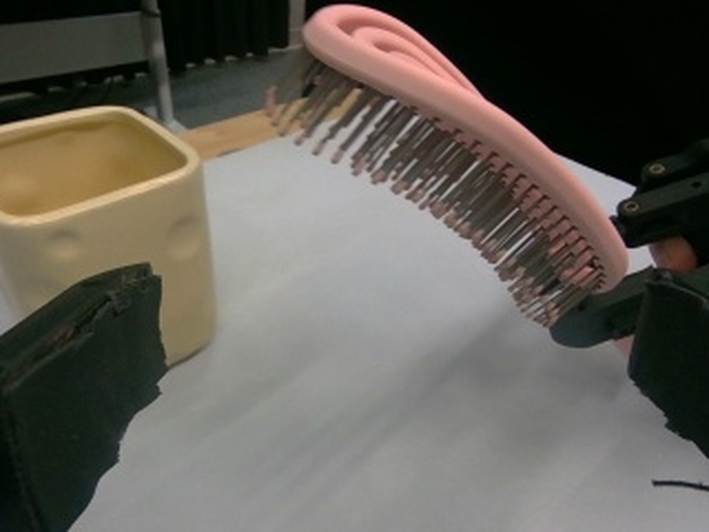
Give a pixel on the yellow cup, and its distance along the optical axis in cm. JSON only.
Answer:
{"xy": [91, 209], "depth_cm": 17.1}

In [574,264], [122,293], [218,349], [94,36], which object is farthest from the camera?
[94,36]

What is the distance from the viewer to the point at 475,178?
0.386 feet

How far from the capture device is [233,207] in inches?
14.69

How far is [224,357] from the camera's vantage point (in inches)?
10.28

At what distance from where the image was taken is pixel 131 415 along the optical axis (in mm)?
78

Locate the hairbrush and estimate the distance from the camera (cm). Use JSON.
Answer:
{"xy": [457, 142], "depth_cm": 11.0}

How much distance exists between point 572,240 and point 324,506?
0.154m

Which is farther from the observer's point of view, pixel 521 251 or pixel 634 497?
pixel 634 497

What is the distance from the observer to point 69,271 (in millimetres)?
175

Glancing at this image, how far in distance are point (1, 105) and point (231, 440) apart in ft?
6.757

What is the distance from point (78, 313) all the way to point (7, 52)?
1700 millimetres

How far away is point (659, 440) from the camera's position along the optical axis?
0.832 feet

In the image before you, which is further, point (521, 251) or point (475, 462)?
point (475, 462)

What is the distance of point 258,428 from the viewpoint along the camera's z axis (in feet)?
0.760

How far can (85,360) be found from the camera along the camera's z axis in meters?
0.067

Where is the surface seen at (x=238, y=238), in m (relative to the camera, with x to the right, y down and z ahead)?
(-0.083, -0.020, 0.343)

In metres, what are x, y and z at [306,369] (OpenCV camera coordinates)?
(-0.026, 0.056, 0.262)

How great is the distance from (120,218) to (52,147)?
79mm
